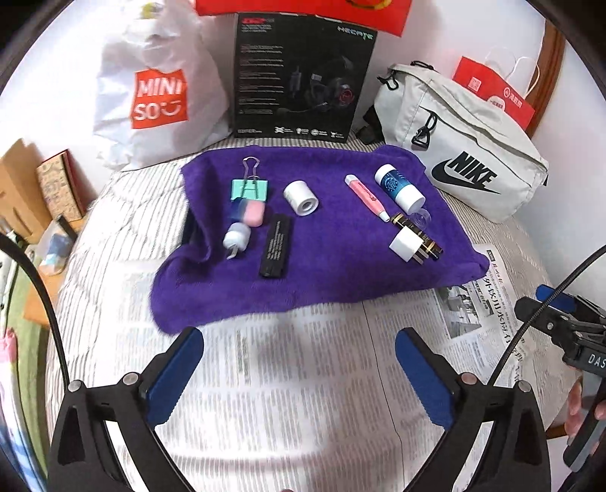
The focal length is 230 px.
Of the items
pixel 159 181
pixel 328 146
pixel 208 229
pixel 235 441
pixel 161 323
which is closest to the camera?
pixel 235 441

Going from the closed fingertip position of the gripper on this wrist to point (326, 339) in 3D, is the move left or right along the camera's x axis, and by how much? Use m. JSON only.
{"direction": "right", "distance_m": 0.024}

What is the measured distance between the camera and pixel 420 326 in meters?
0.216

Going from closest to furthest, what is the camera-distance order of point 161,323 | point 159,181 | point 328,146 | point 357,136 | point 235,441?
point 235,441
point 161,323
point 159,181
point 328,146
point 357,136

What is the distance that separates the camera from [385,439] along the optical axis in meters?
0.146

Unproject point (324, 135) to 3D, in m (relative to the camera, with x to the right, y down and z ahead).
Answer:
(0.045, -0.234, 0.380)

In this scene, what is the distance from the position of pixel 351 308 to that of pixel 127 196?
13.42 inches

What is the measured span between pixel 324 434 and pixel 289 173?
0.309 meters

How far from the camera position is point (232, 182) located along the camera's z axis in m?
0.262

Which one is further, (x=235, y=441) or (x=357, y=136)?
(x=357, y=136)

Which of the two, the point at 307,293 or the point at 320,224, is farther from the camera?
the point at 320,224

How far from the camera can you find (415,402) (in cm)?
16.9

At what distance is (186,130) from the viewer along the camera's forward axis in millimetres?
271

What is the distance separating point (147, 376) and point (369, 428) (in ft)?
0.578

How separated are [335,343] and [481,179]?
37.3 cm

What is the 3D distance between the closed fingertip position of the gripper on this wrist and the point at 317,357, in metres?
0.078

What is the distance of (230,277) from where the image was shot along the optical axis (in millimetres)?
215

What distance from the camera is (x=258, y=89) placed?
28.8cm

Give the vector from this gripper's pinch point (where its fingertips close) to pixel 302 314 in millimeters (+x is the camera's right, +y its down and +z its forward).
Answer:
(3, 13, 80)

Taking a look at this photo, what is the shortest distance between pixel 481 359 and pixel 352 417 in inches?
6.86

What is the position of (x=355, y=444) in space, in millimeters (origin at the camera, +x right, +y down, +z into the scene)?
(46, 149, 144)

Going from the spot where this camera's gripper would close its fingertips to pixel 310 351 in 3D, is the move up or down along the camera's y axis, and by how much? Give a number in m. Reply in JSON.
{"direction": "down", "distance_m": 0.042}

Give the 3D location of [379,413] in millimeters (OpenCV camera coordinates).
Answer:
(69, 131, 163)

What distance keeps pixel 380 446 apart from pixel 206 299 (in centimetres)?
19.4

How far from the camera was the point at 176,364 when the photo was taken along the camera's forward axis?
7.8 cm

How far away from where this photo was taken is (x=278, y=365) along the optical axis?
0.599 feet

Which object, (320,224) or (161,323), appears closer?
(161,323)
